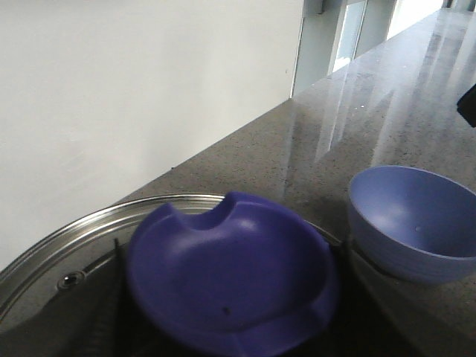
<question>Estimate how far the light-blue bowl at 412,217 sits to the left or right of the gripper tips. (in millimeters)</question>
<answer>With respect to the gripper tips, the lateral displacement of the light-blue bowl at 412,217 is 203 mm to the right.</answer>
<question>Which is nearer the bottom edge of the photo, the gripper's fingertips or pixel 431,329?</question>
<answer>Pixel 431,329 is nearer the bottom of the photo than the gripper's fingertips.</answer>
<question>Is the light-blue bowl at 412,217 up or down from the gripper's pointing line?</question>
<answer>To aim directly at the light-blue bowl at 412,217, the end effector must shift, in its own frame, down.</answer>
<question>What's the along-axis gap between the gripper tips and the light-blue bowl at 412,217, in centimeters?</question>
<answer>Along where the gripper points, the separation between its tips and the light-blue bowl at 412,217 is 27.4 cm.</answer>
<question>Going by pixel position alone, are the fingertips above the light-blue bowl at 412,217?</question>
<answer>No.</answer>
